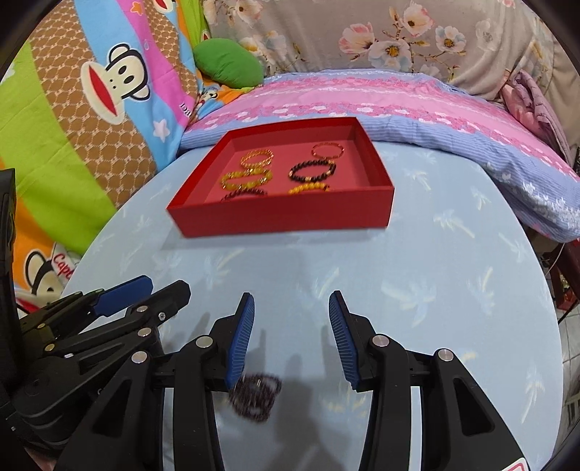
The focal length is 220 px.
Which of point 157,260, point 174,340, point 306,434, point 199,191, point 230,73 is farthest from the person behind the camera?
point 230,73

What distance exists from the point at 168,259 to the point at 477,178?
472 millimetres

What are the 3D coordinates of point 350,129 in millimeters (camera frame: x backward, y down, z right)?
(-359, -207, 107)

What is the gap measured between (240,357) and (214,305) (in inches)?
4.82

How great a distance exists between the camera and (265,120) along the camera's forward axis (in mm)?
430

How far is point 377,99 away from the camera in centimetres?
49.2

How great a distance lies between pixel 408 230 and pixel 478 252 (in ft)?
0.28

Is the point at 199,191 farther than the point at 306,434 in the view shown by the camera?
Yes

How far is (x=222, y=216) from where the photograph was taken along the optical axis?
22.6cm

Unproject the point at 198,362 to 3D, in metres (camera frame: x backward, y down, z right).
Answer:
(-0.064, 0.041, -0.032)

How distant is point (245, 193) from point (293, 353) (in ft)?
0.73

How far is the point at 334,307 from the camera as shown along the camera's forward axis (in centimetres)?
11.1

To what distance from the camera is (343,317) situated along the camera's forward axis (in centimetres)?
9.4

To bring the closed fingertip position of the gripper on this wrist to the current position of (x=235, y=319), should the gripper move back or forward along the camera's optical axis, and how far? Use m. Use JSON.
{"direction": "back", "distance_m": 0.034}

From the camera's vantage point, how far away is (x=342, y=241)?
0.22 m

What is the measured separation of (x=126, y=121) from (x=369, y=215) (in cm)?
49.2

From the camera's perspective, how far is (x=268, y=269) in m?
0.21

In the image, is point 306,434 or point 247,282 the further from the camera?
point 247,282

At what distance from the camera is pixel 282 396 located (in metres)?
0.13

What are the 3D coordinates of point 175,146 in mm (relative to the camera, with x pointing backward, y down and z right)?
(-468, -243, -288)

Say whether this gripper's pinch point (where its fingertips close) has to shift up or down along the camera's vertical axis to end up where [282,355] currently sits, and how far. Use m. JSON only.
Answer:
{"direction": "down", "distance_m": 0.048}

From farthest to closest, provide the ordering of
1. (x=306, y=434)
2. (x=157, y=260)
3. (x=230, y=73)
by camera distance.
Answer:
1. (x=230, y=73)
2. (x=157, y=260)
3. (x=306, y=434)

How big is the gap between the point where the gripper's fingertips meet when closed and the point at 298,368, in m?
0.06

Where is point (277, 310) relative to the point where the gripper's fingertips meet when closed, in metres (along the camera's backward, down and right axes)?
(-0.052, 0.019, -0.013)

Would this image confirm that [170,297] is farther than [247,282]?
No

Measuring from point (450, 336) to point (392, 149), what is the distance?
31.5 cm

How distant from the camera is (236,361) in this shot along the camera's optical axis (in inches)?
2.98
